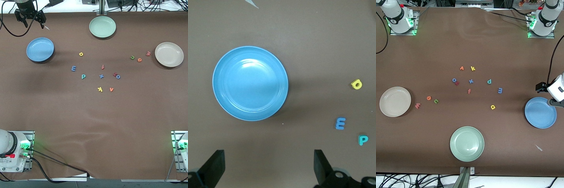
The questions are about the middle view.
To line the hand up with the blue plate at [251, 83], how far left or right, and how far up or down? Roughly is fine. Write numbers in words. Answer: Left: seven centimetres and up: seven centimetres
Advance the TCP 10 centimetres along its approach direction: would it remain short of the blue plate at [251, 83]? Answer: Yes
